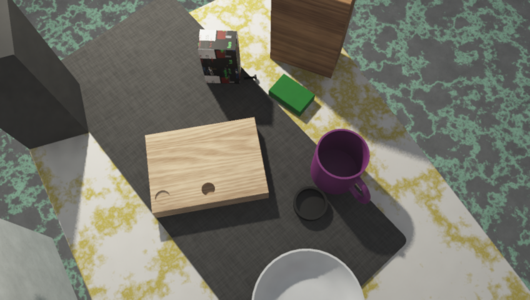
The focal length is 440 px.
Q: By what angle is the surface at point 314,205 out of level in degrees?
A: 0
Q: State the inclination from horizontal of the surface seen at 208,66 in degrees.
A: 90
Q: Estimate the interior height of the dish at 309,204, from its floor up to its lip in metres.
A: 0.011
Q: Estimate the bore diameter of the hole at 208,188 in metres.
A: 0.021
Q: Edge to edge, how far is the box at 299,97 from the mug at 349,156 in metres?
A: 0.074
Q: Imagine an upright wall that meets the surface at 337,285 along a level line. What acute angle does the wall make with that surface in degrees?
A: 59
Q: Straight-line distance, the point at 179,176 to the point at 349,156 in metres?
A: 0.281
